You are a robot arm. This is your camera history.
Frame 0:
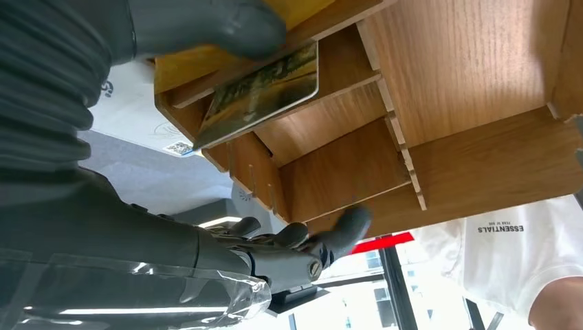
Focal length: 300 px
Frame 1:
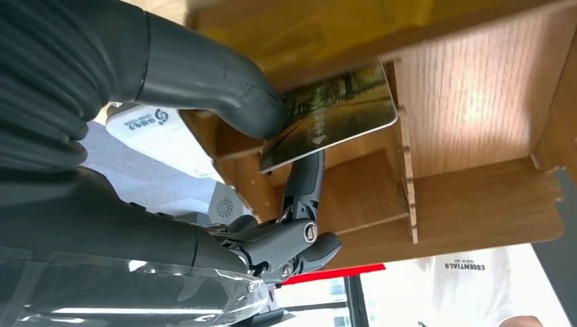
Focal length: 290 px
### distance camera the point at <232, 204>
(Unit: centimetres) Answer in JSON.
{"estimate_cm": 133.5}

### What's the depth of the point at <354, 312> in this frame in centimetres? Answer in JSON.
{"estimate_cm": 308.3}

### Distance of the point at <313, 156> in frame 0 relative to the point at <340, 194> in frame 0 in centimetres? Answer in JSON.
{"estimate_cm": 4.0}

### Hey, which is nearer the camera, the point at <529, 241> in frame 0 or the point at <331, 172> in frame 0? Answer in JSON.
{"estimate": "point at <331, 172> in frame 0"}

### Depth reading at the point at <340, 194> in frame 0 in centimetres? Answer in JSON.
{"estimate_cm": 22.1}

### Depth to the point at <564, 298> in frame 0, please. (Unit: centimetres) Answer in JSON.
{"estimate_cm": 59.7}

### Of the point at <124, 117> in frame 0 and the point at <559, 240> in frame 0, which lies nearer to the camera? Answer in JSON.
{"estimate": "point at <124, 117> in frame 0"}

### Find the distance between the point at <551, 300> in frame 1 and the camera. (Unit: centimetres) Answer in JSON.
{"estimate_cm": 64.6}

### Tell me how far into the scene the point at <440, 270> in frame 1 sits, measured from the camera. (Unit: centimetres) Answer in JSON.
{"estimate_cm": 73.5}

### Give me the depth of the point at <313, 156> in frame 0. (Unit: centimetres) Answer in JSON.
{"estimate_cm": 24.1}

